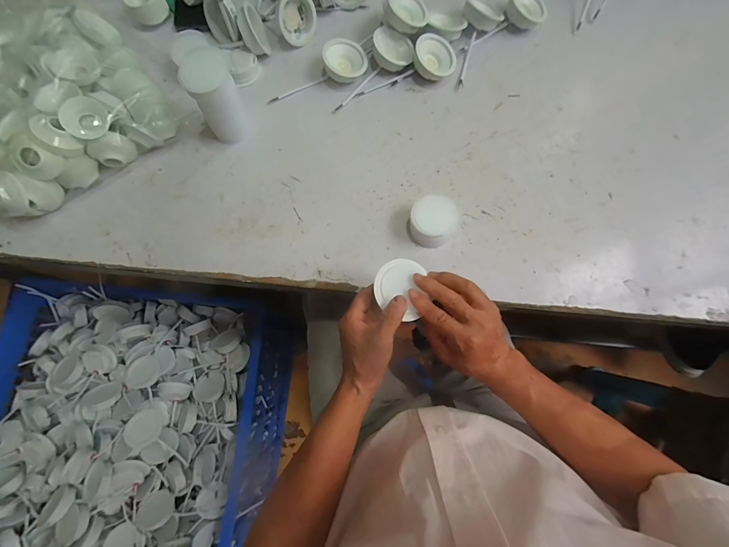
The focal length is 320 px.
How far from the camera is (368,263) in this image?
46.3 cm

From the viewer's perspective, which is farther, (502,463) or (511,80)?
(511,80)

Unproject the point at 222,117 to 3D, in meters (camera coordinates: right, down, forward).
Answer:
(-0.211, -0.232, 0.477)

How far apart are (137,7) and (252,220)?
1.398 ft

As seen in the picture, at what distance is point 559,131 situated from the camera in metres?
0.511

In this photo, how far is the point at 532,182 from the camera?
48.7 cm

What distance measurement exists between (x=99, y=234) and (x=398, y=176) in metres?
0.456

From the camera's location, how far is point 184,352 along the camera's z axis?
79.5cm

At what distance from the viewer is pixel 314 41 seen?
0.562m

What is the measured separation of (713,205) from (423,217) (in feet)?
1.429

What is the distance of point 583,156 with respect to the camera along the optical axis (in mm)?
497

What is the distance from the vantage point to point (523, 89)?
0.530 metres

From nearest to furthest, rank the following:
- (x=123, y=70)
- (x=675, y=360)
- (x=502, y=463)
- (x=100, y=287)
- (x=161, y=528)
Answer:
(x=502, y=463) → (x=123, y=70) → (x=161, y=528) → (x=100, y=287) → (x=675, y=360)

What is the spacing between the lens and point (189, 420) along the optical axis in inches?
28.70

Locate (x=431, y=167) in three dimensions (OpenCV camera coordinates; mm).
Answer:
(103, -164, 495)

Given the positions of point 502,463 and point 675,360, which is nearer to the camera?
point 502,463

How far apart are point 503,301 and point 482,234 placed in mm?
101

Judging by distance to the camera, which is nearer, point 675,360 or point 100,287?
point 100,287

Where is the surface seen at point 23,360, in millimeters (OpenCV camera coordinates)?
(-842, 216, 794)

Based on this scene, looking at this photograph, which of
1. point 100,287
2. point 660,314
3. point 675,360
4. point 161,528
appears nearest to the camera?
point 660,314

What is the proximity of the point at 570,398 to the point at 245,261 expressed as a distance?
1.465 feet

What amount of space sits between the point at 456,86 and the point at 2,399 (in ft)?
3.966

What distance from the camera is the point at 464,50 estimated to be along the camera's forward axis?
551mm
